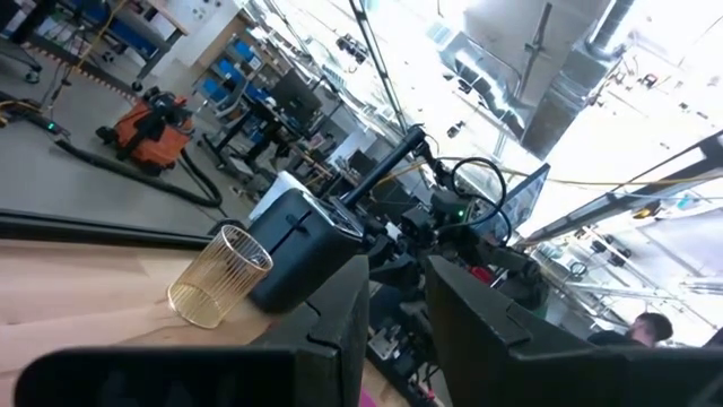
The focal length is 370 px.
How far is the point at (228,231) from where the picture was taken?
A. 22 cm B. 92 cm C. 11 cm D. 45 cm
D.
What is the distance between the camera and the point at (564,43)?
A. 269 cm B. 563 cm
A.
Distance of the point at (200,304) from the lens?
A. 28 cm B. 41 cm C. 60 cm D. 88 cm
B.
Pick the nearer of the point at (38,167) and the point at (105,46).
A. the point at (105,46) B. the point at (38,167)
B.
